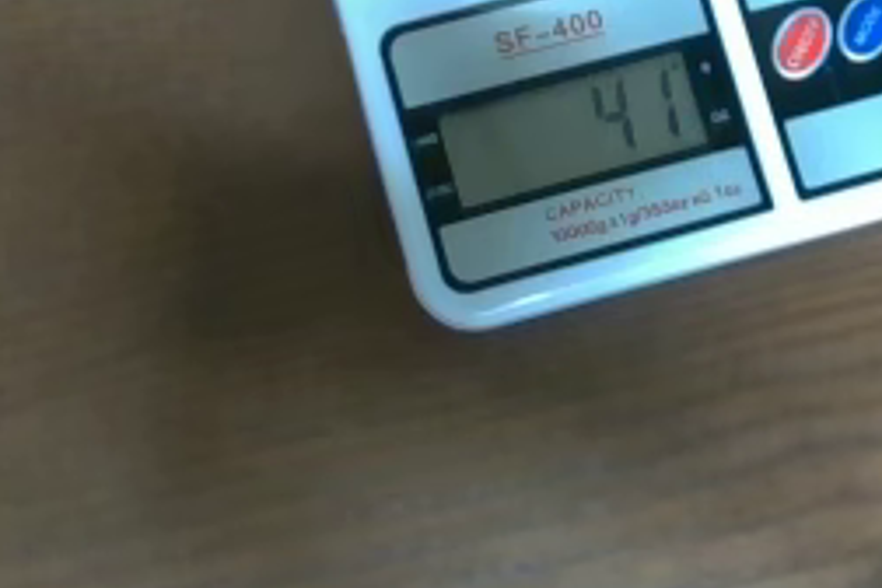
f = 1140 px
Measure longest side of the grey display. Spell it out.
Five centimetres

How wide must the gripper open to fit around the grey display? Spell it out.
Two centimetres

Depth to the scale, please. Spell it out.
Twenty-three centimetres

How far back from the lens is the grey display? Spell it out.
Twenty-three centimetres

